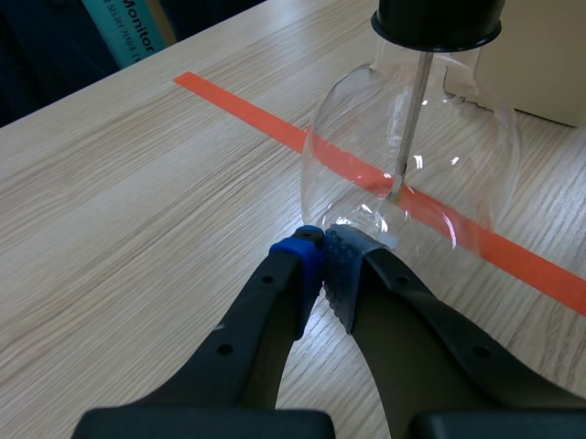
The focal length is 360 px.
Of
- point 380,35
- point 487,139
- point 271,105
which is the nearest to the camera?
point 380,35

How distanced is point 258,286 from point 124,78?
1.125 feet

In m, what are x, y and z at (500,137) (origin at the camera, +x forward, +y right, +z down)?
(0.247, 0.141, -0.062)

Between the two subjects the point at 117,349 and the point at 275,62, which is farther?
the point at 275,62

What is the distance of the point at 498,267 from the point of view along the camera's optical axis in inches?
7.31

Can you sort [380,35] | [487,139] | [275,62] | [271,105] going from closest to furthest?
[380,35] < [487,139] < [271,105] < [275,62]

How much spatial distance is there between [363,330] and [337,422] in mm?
67

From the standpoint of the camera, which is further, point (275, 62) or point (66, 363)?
point (275, 62)

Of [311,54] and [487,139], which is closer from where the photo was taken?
[487,139]

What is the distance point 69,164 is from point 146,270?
0.132m

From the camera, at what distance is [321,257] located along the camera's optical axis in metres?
0.122

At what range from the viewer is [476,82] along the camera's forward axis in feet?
0.879

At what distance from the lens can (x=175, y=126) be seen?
0.290m

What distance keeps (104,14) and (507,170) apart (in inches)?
17.02

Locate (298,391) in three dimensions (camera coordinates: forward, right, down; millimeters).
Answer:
(158, 1, 73)

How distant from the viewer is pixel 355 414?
0.150 metres

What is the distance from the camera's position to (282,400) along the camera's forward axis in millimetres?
156

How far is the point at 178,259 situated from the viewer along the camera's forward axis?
0.209 m

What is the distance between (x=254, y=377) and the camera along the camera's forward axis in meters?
0.065

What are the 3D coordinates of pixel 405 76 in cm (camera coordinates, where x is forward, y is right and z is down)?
(11.8, 3.6, -5.0)

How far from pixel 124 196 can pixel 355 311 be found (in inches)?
7.79

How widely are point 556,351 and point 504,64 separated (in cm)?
19.4

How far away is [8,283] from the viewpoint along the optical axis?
20.9 cm
